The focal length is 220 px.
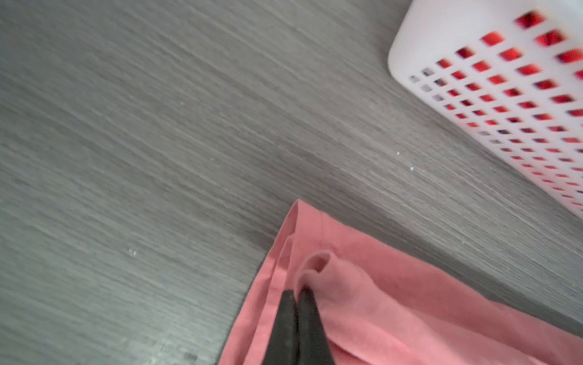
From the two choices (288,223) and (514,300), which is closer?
(288,223)

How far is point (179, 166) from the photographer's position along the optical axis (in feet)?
0.447

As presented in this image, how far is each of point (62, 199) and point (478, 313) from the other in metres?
0.273

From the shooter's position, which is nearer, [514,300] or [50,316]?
[50,316]

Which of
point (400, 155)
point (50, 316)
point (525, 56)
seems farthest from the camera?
point (400, 155)

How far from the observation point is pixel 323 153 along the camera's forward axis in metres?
0.154

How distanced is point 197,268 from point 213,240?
0.055 feet

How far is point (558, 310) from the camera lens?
183 mm

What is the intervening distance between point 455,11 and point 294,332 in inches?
5.18

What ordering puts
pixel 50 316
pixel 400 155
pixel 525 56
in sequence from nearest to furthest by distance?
pixel 525 56 < pixel 50 316 < pixel 400 155

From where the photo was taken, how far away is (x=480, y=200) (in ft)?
0.579

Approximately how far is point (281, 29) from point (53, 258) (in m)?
0.185

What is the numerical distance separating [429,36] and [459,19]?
0.066 ft

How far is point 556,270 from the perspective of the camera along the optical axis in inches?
7.31

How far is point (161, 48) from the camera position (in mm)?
139

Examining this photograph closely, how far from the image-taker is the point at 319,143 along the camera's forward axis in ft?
0.507

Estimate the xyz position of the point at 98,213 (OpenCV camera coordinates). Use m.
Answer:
(-0.107, 0.016, 0.126)

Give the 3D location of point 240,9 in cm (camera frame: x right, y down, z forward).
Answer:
(-3.5, -11.1, 15.1)

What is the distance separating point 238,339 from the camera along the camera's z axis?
0.133 metres

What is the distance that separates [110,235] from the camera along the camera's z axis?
4.99 inches

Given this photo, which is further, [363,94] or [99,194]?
[363,94]

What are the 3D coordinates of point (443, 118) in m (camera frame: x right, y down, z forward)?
(0.120, -0.047, 0.175)

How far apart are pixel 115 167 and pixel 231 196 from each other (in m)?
0.066
